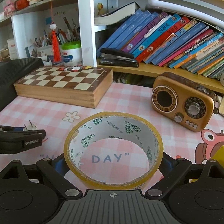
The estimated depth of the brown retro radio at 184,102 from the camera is 24cm.
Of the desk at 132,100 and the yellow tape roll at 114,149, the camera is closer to the yellow tape roll.
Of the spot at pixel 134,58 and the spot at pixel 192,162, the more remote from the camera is the spot at pixel 134,58.
